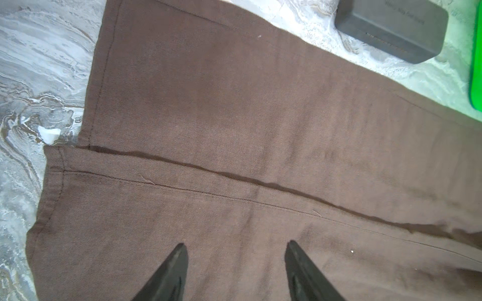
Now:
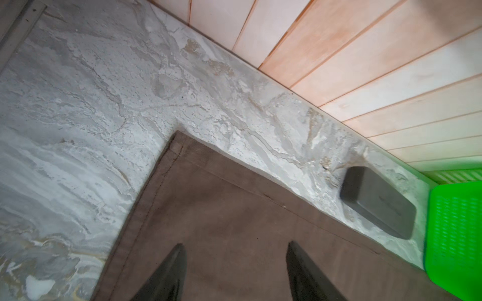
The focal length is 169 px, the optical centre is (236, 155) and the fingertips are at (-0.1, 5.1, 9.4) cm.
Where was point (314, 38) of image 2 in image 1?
out of view
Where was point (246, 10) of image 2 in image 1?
out of view
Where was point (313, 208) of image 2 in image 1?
[299, 40]
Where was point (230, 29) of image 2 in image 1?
out of view
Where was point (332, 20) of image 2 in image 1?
out of view
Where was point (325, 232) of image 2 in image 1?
[318, 67]
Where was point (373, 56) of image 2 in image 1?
out of view
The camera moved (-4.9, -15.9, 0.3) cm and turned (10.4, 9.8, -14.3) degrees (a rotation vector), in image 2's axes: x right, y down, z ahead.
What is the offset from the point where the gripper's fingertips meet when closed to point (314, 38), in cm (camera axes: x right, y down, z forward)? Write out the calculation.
Same point in image 1: out of view, so can't triangulate
Depth: about 20.6 cm
Right of the camera: about 9.6 cm
Down from the camera: about -13.3 cm
From the fingertips = (right, down, depth) - fingertips = (9.6, -13.3, 20.6) - (-0.1, 5.1, 9.4) = (9.7, -18.4, 11.2) cm
Between the fingers? no
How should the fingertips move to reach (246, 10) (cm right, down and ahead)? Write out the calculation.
Same point in image 1: out of view, so can't triangulate
Depth: about 20.0 cm
Right of the camera: about 1.3 cm
Down from the camera: about -16.1 cm
From the fingertips = (right, down, depth) - fingertips = (1.3, -16.1, 20.0) - (-0.1, 5.1, 9.4) = (1.4, -21.2, 10.6) cm
Between the fingers? no
